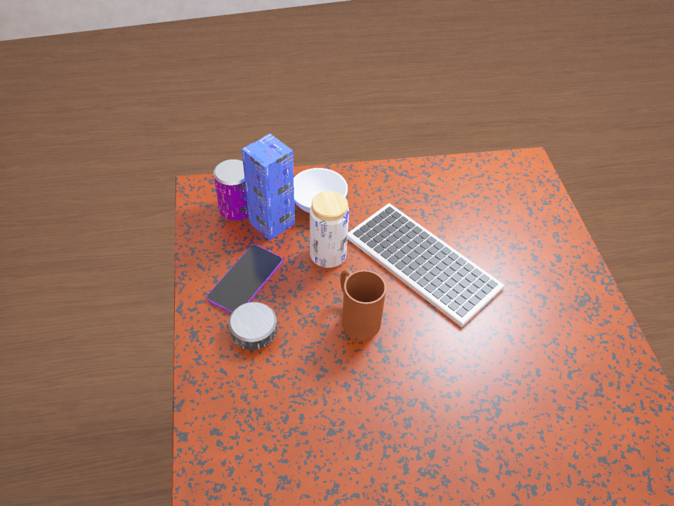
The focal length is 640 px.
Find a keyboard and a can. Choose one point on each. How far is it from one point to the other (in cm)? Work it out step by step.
Keyboard: at (425, 263), depth ~ 125.7 cm
Can: at (231, 190), depth ~ 126.4 cm
Difference across the image ~ 40.8 cm
Depth difference = 126.4 - 125.7 = 0.7 cm
Total distance = sqrt(difference across the image**2 + depth difference**2) = sqrt(40.8**2 + 0.7**2) = 40.8 cm
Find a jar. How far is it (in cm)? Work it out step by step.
Location: (328, 228)
Edge pixels: (310, 229), (347, 229)
Size in the image = 347 - 310 = 37 px
Physical size ~ 6.9 cm
Distance from the camera = focal length * physical size / size in the image = 640 * 6.9 / 37 = 119.4 cm
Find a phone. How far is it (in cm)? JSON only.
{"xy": [244, 278], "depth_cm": 123.1}
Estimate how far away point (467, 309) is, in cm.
119.0
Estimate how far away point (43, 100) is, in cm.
289.3
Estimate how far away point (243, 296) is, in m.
1.203
